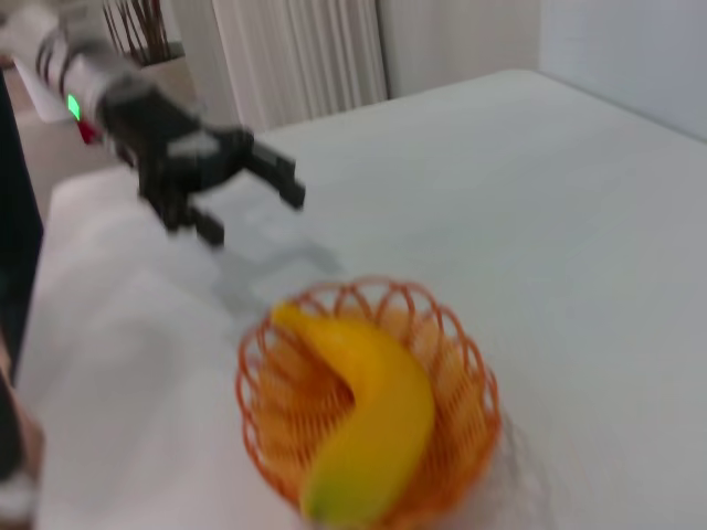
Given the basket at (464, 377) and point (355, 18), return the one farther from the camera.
point (355, 18)

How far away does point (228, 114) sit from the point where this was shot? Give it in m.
1.842

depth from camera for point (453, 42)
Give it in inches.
51.1

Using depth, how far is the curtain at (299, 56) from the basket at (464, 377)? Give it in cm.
149.3

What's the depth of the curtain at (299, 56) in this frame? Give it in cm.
171.2

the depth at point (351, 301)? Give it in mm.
461

